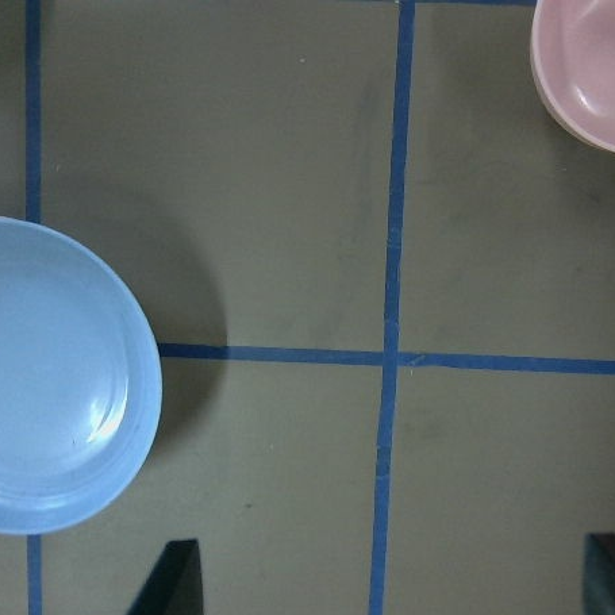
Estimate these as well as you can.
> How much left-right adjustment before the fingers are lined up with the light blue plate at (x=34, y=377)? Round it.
22 cm left
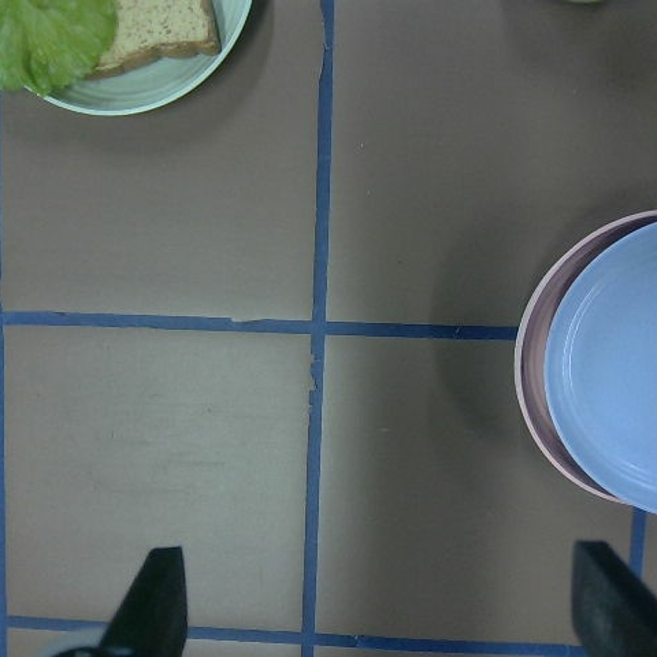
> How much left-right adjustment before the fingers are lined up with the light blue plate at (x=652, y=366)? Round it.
22 cm right
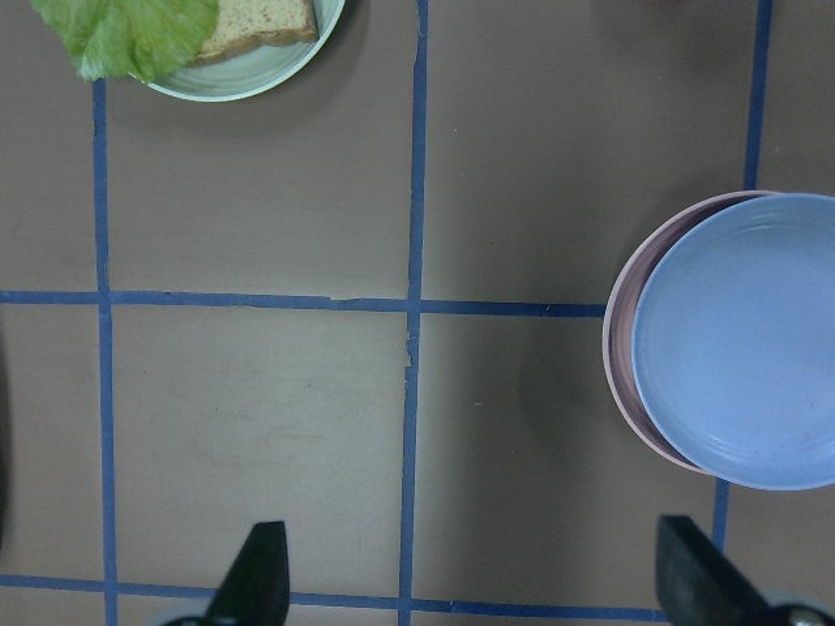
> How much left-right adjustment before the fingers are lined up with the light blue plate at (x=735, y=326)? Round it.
21 cm right
